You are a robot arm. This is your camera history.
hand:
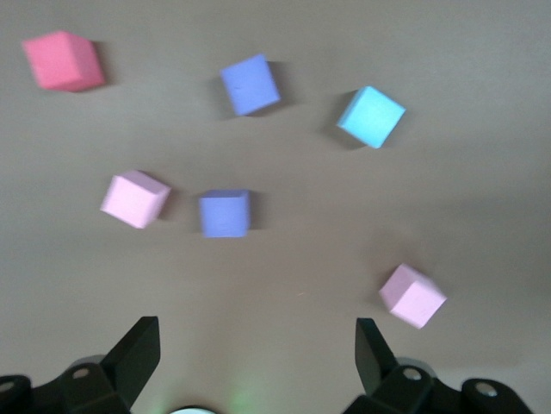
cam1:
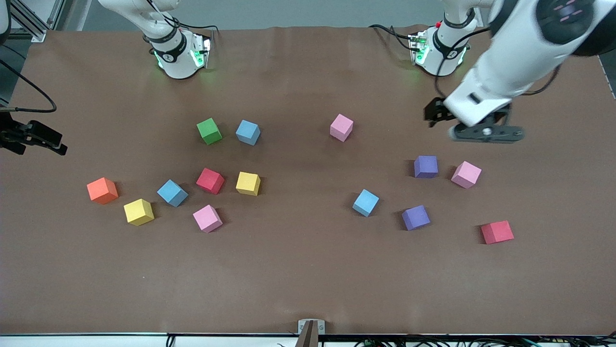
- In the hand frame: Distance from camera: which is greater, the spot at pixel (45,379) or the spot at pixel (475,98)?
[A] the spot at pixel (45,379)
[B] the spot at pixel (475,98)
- A
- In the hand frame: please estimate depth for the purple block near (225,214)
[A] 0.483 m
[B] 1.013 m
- A
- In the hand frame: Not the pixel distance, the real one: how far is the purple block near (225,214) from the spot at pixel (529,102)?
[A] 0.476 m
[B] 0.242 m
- A
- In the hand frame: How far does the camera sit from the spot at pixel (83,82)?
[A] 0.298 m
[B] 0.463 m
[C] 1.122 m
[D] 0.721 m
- B
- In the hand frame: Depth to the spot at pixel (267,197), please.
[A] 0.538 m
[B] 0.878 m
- A
